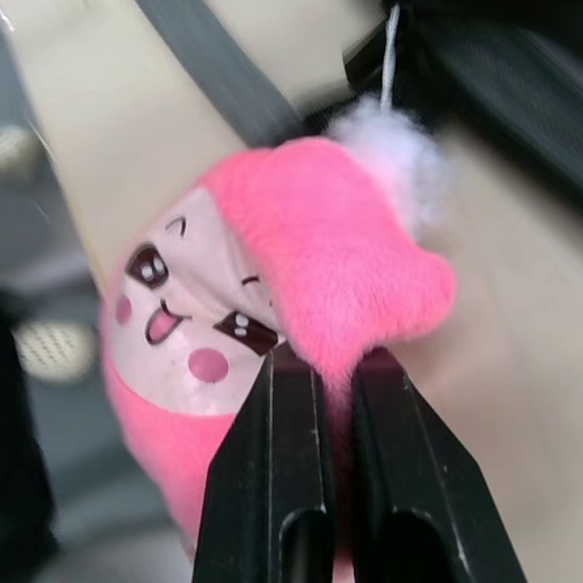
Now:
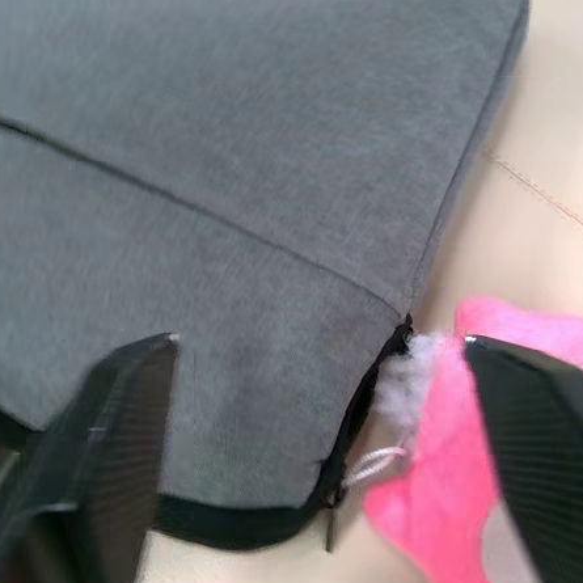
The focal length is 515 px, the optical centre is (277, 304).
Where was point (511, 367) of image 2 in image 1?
on the gripper
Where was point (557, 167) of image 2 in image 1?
out of view
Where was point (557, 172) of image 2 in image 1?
out of view
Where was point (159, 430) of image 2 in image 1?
on the gripper
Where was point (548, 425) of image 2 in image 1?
on the gripper
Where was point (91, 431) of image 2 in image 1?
on the gripper
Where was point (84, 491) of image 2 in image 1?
on the gripper
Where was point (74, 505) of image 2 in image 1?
on the gripper
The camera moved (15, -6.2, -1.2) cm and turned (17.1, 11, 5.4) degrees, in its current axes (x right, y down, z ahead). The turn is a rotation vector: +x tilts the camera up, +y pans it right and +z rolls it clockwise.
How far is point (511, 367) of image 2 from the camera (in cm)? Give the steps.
Match in image 1: it moves with the camera, so can't triangulate
Depth ≈ 8.6 cm
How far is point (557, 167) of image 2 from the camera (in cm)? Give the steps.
Match in image 1: out of view, so can't triangulate
Depth ≈ 21.9 cm
